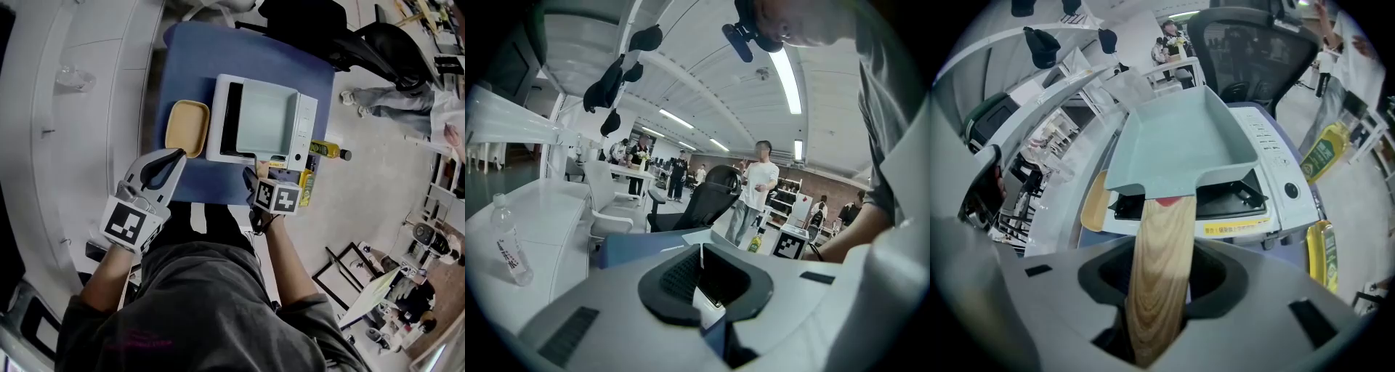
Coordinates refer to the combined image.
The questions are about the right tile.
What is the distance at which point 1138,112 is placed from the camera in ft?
0.652

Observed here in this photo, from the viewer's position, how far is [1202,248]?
3.00 inches

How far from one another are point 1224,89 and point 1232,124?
0.403m

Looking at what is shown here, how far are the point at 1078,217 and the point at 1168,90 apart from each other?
1278mm

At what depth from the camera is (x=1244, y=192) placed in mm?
119

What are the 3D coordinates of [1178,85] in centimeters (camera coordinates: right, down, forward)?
(15.0, -94.1, 84.2)

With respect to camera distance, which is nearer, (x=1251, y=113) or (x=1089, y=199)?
(x=1251, y=113)

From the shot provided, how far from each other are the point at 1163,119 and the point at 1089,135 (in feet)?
2.751

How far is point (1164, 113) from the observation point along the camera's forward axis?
0.198m

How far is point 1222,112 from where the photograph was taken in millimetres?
136

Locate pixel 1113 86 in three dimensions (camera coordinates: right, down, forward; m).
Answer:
(-0.383, -0.741, 0.628)

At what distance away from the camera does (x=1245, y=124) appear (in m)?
0.164

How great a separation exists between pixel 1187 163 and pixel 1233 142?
6.9cm

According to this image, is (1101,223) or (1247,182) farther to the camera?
(1101,223)

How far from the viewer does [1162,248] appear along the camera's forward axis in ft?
0.255

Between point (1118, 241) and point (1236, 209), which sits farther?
point (1236, 209)

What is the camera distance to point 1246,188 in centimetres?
11.6
